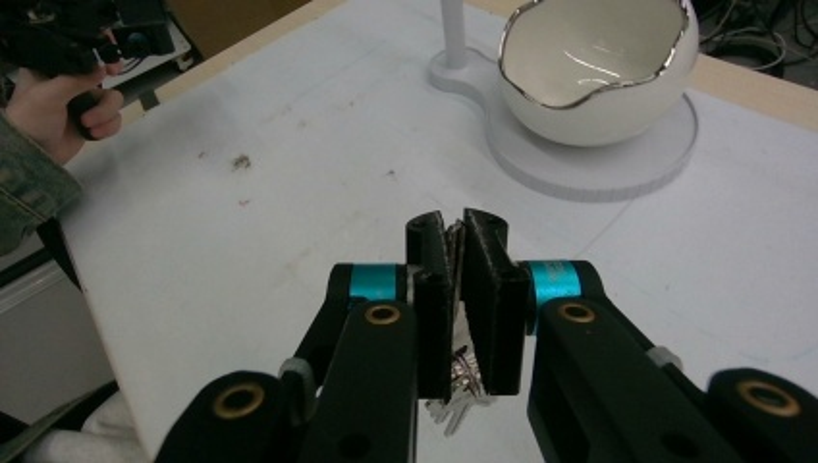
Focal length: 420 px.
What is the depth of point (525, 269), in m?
0.086
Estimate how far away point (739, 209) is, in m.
0.296
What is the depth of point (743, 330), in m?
0.250
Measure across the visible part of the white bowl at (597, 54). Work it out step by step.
True size ≈ 12.3 cm
Edge pixels: (502, 73), (687, 73)
Apparent size = 687 - 502 = 185 px
